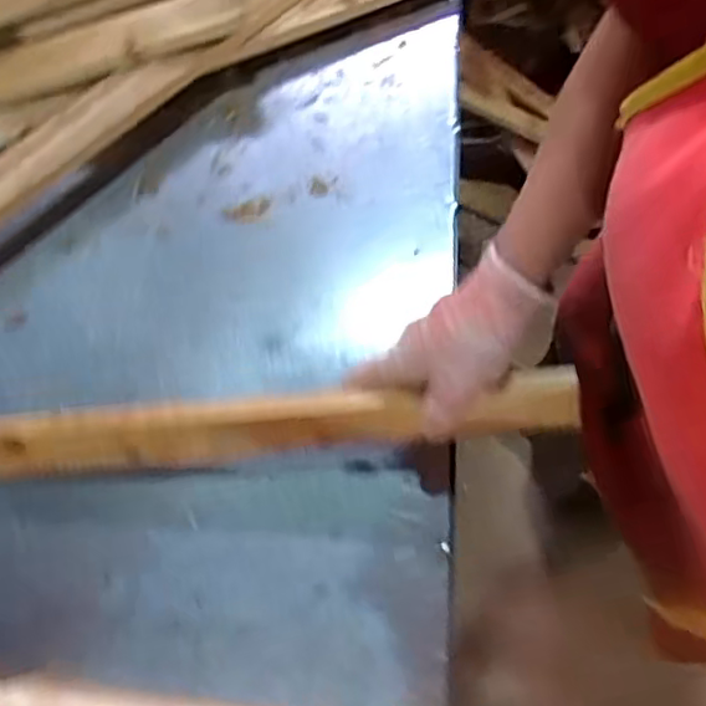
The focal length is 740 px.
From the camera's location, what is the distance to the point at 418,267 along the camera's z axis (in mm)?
689

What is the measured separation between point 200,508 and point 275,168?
1.067ft

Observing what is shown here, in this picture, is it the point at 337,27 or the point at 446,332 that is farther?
the point at 337,27

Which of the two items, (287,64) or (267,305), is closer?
(267,305)

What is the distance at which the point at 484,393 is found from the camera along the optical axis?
1.755 ft

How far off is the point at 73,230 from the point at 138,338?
0.12m

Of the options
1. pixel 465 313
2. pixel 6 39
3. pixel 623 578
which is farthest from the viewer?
pixel 623 578

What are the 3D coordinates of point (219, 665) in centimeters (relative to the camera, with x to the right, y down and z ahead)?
(-10.0, 23.7, 58.6)

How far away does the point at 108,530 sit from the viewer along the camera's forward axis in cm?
62.2

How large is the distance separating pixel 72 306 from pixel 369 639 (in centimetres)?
39.4

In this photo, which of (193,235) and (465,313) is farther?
(193,235)

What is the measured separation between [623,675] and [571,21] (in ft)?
3.85

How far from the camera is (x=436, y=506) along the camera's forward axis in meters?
0.60

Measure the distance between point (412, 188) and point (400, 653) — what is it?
1.346 feet

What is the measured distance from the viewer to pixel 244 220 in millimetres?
708

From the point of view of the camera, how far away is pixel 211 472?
0.63 m

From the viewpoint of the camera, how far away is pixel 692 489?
26.7 cm

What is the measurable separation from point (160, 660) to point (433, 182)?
1.553ft

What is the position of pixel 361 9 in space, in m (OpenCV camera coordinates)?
(0.008, -0.357, 0.752)

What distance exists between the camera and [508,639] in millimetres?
1260

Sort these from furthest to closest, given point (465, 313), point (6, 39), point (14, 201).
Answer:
point (6, 39)
point (14, 201)
point (465, 313)

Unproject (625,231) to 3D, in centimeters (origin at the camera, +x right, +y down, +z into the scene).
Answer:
(11.3, -5.0, 29.5)

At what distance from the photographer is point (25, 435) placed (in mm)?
604
